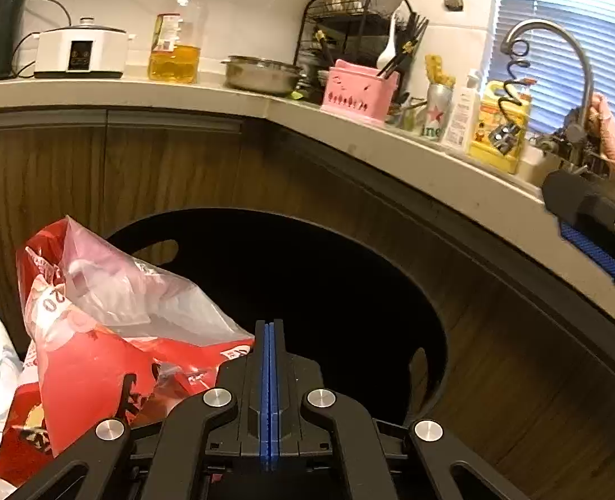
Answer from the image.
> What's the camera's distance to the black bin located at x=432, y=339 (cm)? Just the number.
20.9
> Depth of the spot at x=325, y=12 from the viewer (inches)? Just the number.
41.7
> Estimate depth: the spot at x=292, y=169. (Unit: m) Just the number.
0.666
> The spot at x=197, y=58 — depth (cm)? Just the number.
87.7
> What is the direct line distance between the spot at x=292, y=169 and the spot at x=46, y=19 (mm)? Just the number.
985
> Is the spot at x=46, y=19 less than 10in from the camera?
no
